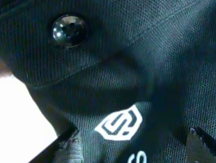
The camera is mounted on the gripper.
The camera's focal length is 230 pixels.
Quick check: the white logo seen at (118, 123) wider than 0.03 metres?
no
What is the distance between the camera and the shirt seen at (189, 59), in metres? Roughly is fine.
0.10 metres.
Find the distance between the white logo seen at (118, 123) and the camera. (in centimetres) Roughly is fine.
Roughly 10 centimetres from the viewpoint.
